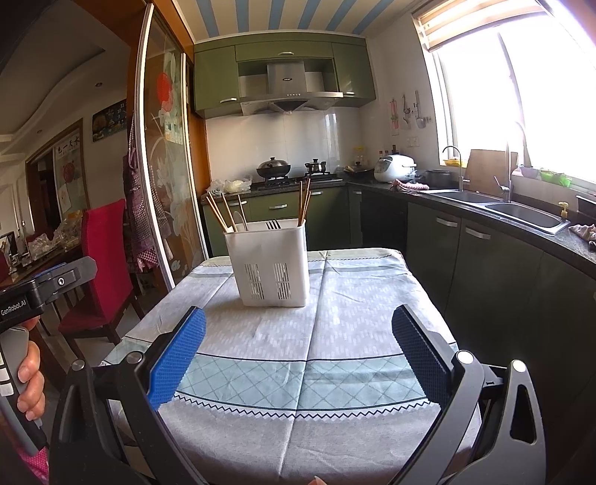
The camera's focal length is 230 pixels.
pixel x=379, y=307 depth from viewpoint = 1.3 ft
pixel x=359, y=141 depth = 7.8 ft
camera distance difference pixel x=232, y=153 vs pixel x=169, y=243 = 3.5 ft
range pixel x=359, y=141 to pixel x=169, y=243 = 7.3 ft
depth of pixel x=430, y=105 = 4.3 ft
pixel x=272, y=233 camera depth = 1.2 ft
